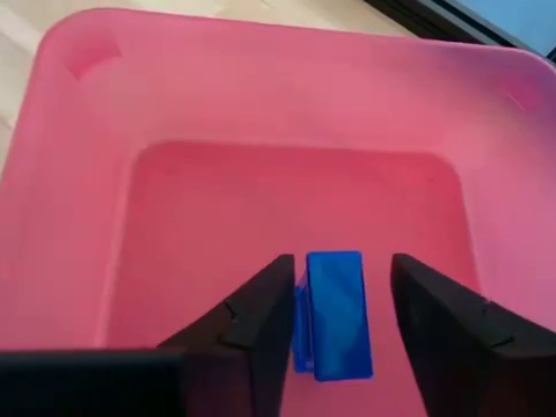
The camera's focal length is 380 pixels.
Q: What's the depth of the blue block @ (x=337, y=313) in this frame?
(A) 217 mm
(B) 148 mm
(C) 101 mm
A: (C)
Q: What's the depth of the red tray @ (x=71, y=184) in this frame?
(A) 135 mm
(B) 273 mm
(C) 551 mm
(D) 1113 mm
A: (A)
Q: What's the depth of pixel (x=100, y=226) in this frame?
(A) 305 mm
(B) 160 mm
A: (B)
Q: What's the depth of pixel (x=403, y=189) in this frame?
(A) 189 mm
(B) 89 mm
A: (A)
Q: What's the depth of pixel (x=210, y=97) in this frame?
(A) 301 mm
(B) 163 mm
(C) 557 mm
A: (B)
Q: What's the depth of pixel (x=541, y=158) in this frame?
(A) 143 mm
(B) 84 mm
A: (A)
